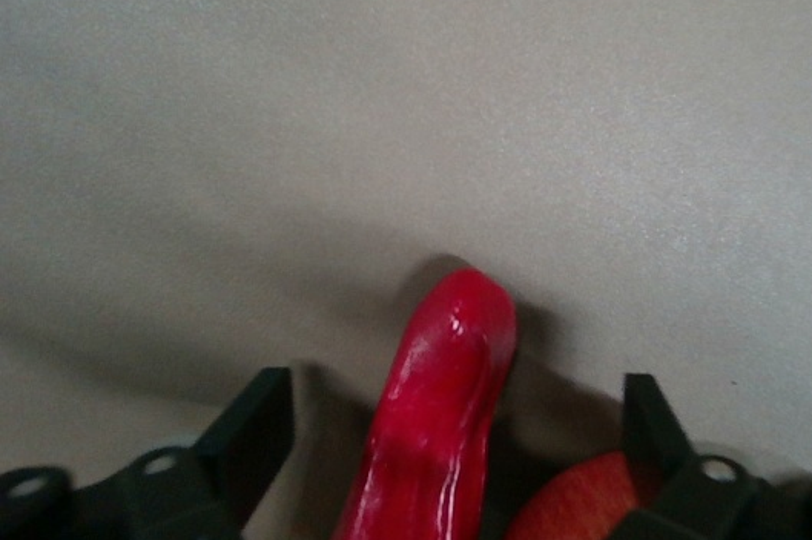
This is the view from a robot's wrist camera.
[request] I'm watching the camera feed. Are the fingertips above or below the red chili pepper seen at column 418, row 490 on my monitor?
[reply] Above.
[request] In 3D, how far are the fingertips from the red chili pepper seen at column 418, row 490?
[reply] Approximately 3.4 centimeters.
